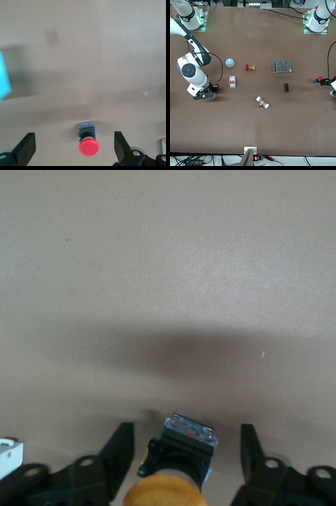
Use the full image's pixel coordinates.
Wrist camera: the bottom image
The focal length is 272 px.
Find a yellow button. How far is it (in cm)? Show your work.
Location: (170, 488)
Edges: (129, 489), (198, 489)
Span in the image = 198 − 129 = 69 px
Physical span ≈ 3.0 cm
Depth = focal length × physical span / span in the image = 272 × 3.0 / 69 = 11.8 cm
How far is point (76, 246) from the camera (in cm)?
18.1
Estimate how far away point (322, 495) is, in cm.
9.4
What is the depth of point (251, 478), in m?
0.103
